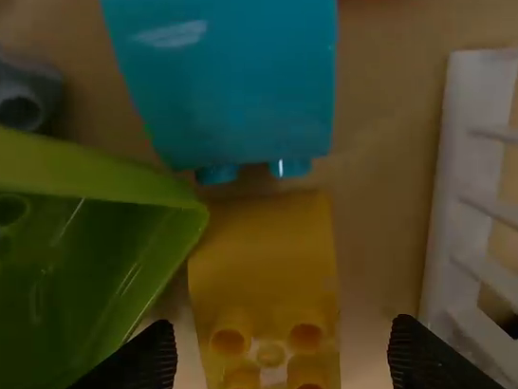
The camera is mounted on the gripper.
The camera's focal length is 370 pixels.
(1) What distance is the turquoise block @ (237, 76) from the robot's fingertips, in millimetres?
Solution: 66
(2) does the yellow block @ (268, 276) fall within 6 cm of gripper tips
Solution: yep
